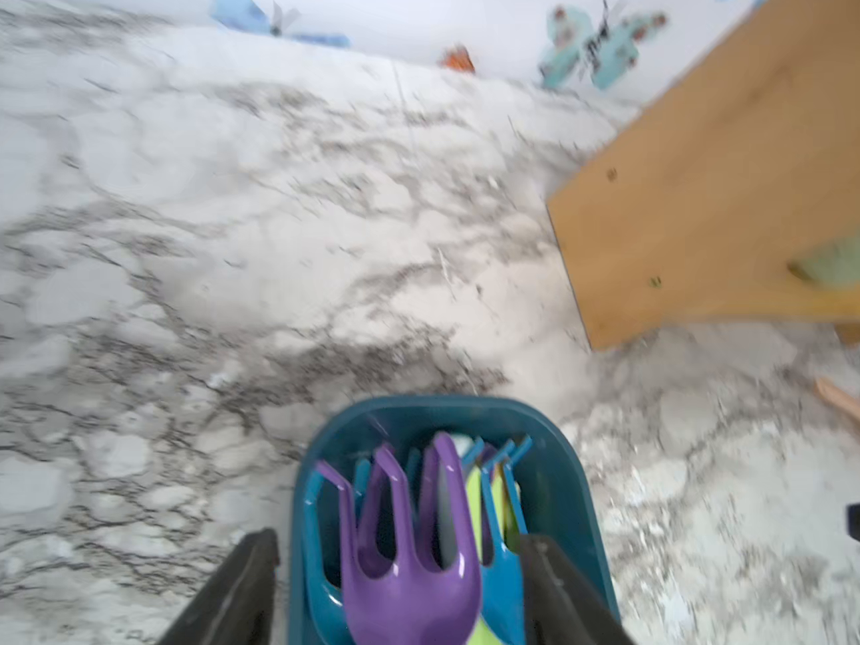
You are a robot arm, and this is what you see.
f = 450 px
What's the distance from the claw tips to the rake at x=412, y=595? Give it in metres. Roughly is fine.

0.13 meters

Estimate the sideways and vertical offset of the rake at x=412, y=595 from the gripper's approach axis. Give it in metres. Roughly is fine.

right by 0.01 meters; down by 0.11 meters

